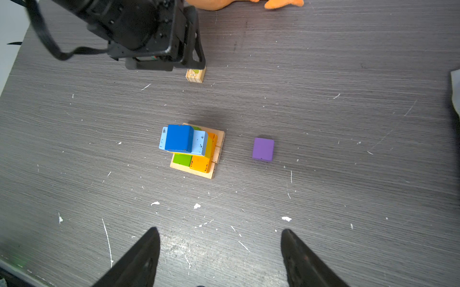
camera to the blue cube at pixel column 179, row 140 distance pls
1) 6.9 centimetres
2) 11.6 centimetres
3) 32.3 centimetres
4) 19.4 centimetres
4)

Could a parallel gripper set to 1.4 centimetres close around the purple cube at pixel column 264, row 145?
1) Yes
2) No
2)

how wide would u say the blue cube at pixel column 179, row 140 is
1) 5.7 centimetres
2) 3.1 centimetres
2)

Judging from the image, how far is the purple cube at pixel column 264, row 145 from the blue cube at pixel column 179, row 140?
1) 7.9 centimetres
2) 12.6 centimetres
2)

